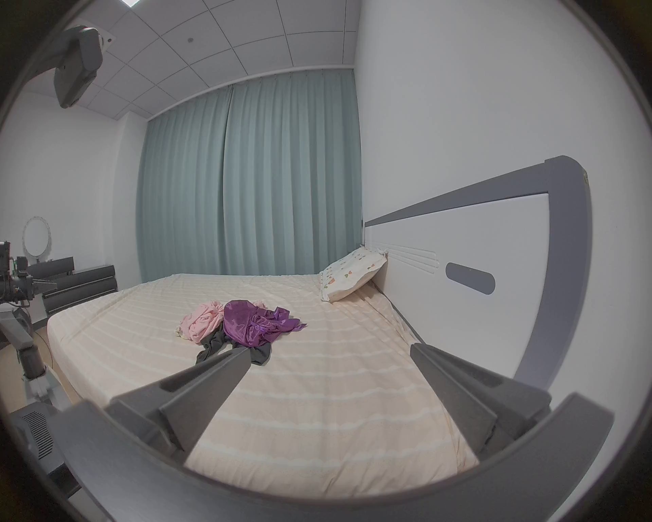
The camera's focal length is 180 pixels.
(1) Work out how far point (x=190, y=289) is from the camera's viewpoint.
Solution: That's 1112 millimetres.
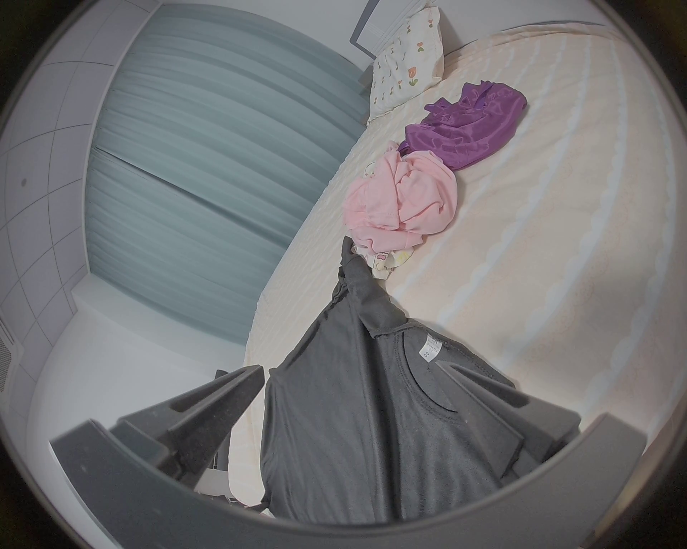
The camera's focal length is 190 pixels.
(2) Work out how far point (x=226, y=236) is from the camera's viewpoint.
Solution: That's 1527 millimetres.
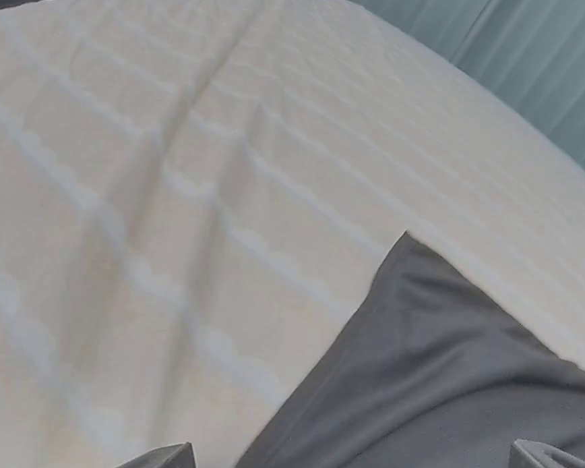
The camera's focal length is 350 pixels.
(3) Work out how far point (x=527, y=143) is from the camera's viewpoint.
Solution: That's 774 millimetres.
